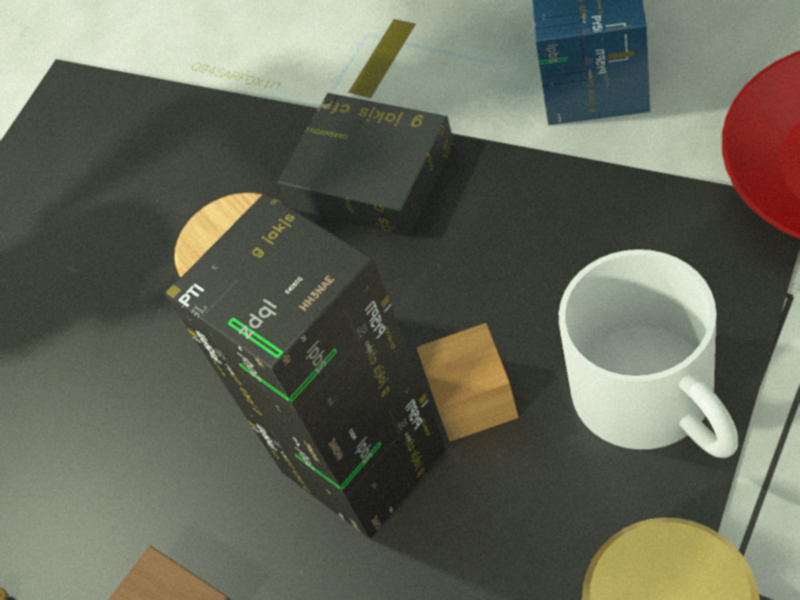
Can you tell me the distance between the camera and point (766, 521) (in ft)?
2.135

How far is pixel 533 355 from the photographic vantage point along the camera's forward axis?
729 mm

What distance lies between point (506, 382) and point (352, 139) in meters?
0.220

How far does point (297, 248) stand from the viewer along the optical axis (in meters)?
0.558

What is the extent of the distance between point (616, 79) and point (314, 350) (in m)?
0.339

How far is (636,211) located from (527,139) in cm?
9.6

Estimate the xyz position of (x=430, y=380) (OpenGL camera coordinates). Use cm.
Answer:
(1.7, -4.5, -68.6)

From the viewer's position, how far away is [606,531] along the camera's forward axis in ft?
2.175

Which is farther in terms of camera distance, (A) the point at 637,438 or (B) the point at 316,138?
(B) the point at 316,138

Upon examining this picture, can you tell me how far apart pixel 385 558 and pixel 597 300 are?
185 mm

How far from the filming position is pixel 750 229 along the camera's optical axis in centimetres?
74.7

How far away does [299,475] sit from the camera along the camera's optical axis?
0.685 meters

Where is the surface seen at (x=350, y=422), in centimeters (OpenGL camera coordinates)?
(-2.4, -6.0, -60.3)

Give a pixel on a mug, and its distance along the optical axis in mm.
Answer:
(643, 337), 717 mm

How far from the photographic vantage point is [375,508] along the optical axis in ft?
2.207

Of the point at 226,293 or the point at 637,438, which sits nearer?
the point at 226,293

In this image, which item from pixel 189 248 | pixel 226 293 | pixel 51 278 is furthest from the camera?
pixel 51 278

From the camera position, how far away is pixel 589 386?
64.7 centimetres
